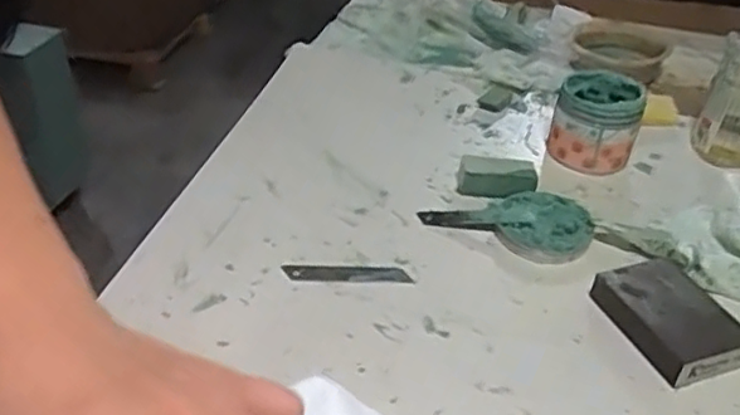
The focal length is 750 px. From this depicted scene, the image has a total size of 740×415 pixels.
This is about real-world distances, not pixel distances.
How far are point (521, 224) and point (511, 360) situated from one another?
143mm

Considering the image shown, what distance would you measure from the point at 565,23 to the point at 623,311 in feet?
2.085

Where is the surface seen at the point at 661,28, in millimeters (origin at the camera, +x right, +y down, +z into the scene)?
(428, -263, 1107)

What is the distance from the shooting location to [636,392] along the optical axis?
0.528m

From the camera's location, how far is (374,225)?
662 millimetres

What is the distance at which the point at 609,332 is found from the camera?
570 millimetres

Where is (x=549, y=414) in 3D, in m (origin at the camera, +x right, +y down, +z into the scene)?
(0.120, 0.138, 0.503)

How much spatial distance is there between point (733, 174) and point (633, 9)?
40.6cm

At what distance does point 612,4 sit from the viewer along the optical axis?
1.090 m

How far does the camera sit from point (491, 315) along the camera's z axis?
576mm

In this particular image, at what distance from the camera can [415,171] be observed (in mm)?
726

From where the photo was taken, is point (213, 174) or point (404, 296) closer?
point (404, 296)

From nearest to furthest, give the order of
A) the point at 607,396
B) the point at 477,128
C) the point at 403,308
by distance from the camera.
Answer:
the point at 607,396, the point at 403,308, the point at 477,128

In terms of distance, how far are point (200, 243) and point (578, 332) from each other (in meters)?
0.310

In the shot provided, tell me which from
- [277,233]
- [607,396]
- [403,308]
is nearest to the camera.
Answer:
[607,396]

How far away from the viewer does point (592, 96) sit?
2.477ft

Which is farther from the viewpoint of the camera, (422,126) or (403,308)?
(422,126)

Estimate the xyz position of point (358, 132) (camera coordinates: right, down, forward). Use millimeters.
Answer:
(-13, -79, 795)

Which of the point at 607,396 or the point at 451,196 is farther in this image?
the point at 451,196

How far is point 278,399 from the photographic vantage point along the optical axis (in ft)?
0.902

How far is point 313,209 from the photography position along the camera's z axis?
0.669 metres

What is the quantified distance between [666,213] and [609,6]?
0.511 m

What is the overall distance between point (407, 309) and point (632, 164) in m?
0.330
